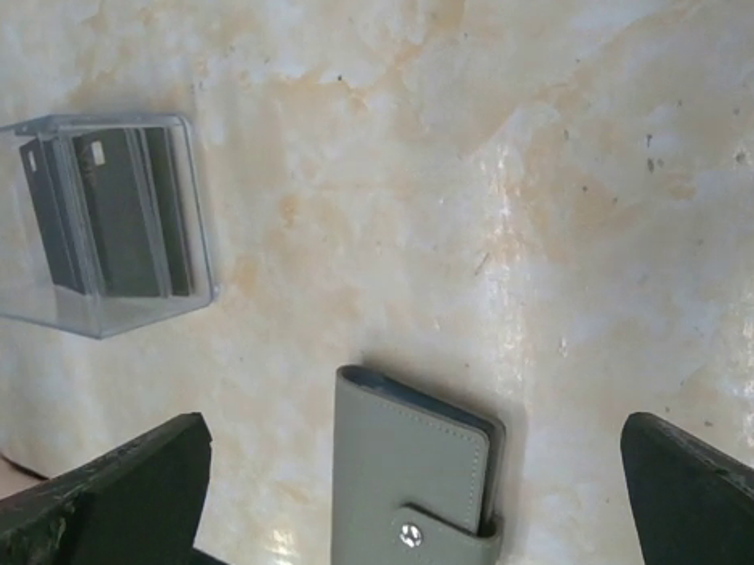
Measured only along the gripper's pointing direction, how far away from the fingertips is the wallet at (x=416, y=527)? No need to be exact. Approximately 4 cm.
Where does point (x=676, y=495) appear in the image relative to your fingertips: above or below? Below.
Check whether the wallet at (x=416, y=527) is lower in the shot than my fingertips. Yes.
